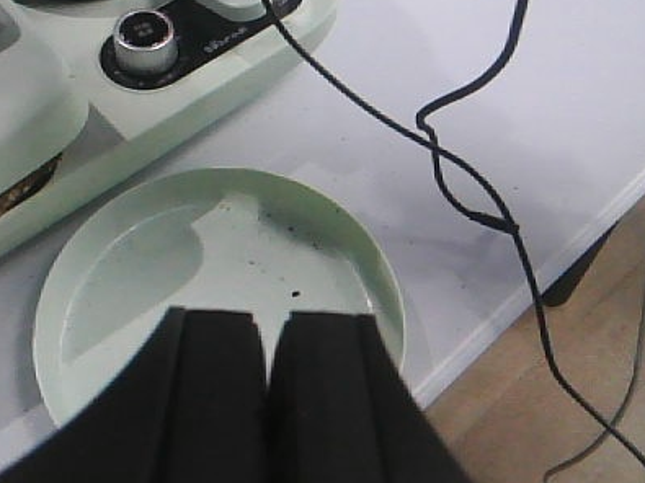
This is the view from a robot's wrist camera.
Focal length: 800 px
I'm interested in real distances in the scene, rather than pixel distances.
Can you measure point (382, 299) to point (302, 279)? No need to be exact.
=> About 4 cm
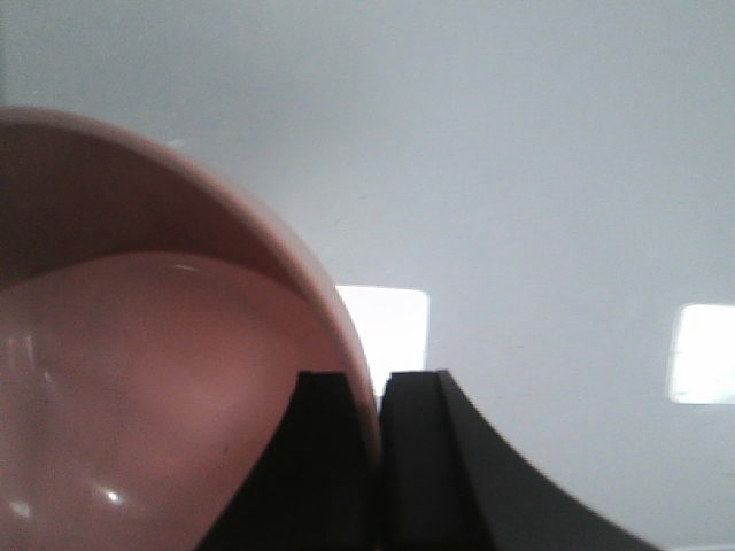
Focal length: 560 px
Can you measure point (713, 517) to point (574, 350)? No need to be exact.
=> About 14 cm
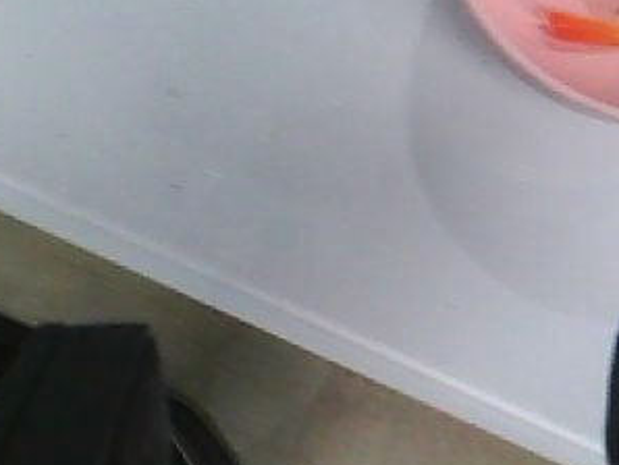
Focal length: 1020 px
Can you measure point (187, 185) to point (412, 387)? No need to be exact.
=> About 9 cm
